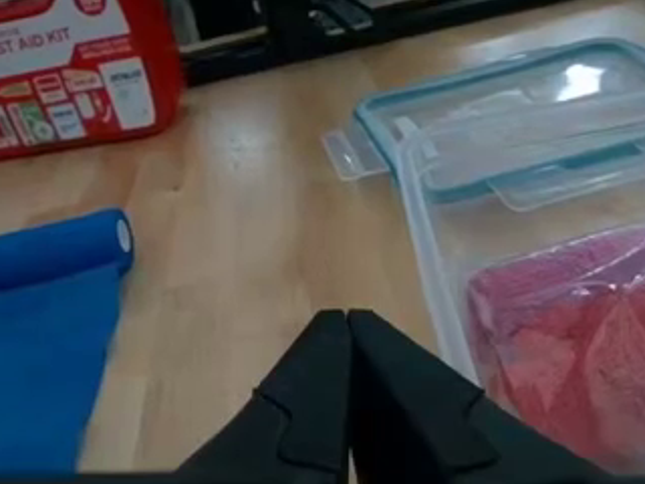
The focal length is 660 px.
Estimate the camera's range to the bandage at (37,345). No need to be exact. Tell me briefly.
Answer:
36 cm.
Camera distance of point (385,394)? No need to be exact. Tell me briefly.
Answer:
Estimated at 8 cm.
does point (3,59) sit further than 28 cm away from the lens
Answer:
Yes
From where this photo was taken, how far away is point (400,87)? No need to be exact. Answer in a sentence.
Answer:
Its depth is about 56 cm.
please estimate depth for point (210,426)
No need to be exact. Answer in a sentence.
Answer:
I'd estimate 29 cm.
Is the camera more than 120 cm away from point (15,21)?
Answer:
No
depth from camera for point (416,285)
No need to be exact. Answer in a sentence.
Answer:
I'd estimate 35 cm.
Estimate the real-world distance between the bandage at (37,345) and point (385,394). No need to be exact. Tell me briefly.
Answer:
approx 33 cm
